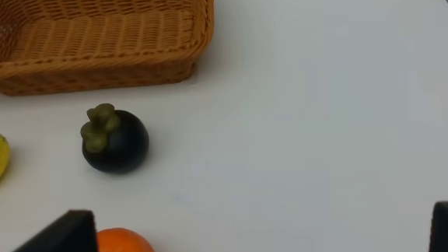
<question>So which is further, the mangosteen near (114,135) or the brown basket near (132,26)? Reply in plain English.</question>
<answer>Seen from the camera, of the mangosteen near (114,135) and the brown basket near (132,26) the further one is the brown basket.</answer>
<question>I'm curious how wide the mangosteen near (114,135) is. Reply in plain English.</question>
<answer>The true width of the mangosteen near (114,135) is 6.5 centimeters.</answer>
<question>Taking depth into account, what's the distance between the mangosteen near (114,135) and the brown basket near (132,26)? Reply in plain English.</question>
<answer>The brown basket near (132,26) lies at a distance from the mangosteen near (114,135) of about 24.5 centimeters.</answer>
